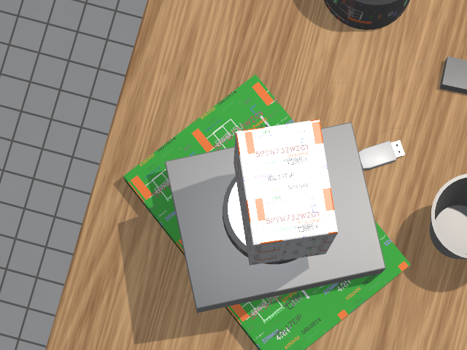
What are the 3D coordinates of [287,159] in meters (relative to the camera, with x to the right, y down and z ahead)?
(0.040, -0.012, 1.127)

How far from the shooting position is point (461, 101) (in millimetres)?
1373

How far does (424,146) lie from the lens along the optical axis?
53.74 inches

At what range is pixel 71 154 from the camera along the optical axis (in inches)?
85.14

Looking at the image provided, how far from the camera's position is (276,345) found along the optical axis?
51.54 inches

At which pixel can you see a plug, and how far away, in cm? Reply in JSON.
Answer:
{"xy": [381, 154], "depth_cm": 135.4}

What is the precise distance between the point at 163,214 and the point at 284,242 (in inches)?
8.73

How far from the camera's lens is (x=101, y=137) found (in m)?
2.17

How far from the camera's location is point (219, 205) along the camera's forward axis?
1288 mm

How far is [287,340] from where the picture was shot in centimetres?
131.0

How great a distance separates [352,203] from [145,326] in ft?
0.69

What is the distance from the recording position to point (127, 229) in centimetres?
134.9

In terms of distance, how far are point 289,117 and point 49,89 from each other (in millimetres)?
893

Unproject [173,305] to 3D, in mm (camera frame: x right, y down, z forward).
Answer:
(-52, 114, 1338)

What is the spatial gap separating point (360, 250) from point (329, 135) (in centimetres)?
10.1
